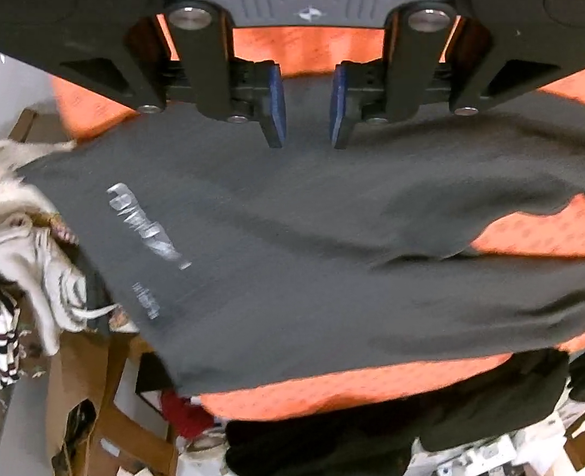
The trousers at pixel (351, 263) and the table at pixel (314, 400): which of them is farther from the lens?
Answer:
the table
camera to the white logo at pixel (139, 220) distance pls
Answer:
approximately 27.1 cm
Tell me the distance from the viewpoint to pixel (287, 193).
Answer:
approximately 26.4 cm
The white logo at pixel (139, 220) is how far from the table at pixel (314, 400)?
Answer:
approximately 34.6 cm
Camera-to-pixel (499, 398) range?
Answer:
approximately 47.0 cm
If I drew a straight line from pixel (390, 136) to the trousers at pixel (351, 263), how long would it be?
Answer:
approximately 10.7 cm
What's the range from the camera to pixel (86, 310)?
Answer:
approximately 75.2 cm
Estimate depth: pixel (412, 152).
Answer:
approximately 24.4 cm
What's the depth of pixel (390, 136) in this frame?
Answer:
approximately 24.1 cm
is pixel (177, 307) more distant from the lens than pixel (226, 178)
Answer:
yep
